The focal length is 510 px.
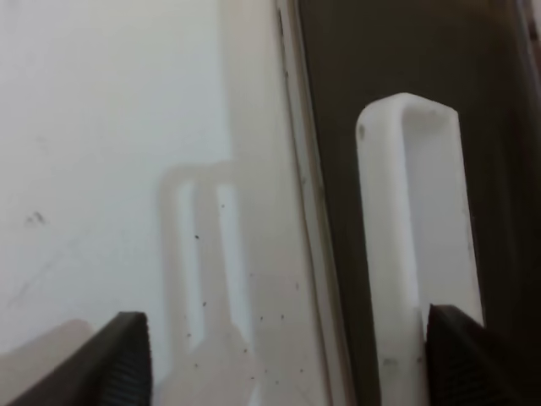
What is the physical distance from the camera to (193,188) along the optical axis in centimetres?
15.1

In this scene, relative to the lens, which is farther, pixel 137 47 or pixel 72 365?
pixel 137 47

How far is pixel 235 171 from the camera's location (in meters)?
0.161

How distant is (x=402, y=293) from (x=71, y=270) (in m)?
0.078

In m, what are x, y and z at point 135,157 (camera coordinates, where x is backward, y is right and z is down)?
(-0.140, -0.037, -0.013)

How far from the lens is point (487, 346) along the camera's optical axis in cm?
9.5

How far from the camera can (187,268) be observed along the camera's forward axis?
5.71 inches

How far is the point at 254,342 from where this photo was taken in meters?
0.156

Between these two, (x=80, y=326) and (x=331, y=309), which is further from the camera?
(x=331, y=309)

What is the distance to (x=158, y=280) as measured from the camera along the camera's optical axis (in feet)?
0.455

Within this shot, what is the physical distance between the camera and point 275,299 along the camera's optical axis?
16.4cm

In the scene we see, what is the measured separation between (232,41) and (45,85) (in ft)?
0.210

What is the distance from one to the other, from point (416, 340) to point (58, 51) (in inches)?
4.36

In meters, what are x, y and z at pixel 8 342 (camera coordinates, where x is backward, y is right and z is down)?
(-0.114, -0.058, 0.030)

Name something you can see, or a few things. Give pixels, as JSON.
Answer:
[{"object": "handle", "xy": [410, 220]}]

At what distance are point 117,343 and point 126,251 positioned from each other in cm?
3.8

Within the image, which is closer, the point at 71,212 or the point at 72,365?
the point at 72,365

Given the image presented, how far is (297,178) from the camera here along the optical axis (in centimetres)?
17.9
